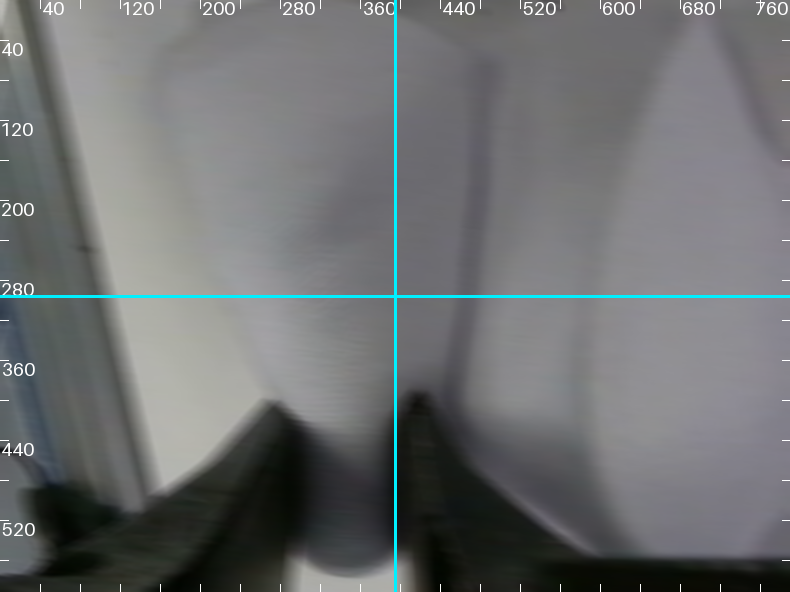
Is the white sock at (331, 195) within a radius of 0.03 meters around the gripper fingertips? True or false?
False.

